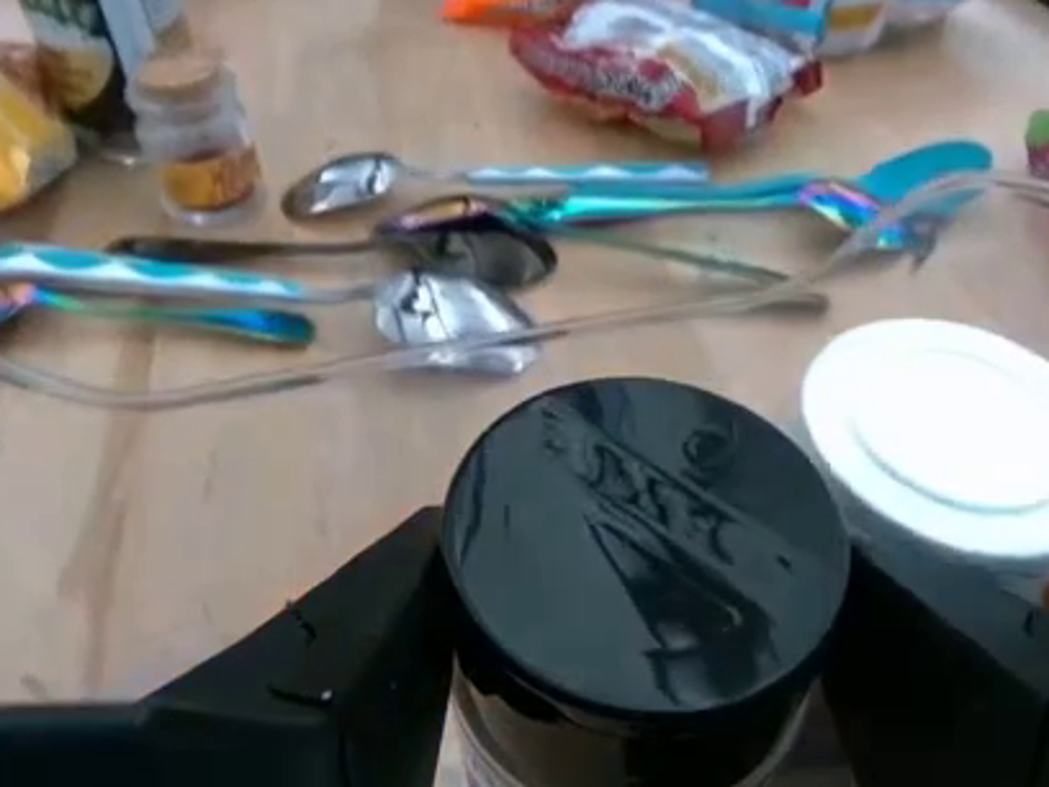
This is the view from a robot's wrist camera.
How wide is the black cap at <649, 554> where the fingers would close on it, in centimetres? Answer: around 4.2 centimetres
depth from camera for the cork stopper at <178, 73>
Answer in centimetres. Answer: around 30.2 centimetres
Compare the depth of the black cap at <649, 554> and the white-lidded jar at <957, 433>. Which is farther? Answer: the white-lidded jar
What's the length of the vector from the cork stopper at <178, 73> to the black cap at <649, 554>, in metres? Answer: around 0.293 metres
